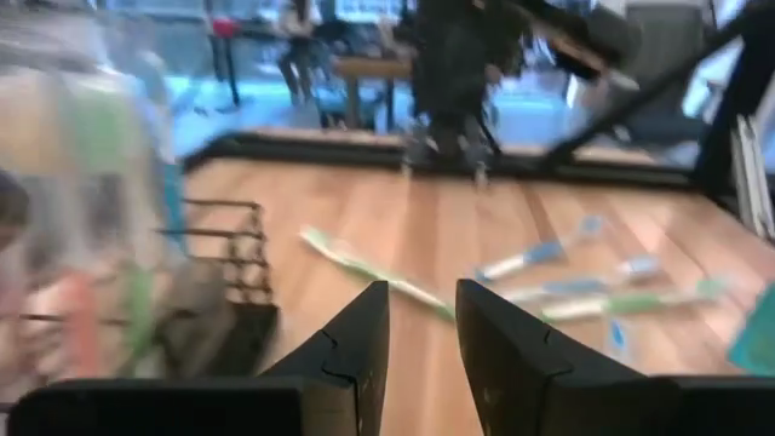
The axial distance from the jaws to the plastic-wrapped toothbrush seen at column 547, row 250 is 26.9cm.
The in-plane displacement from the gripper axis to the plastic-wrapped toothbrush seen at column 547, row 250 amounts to 15.0cm right and 10.8cm down.
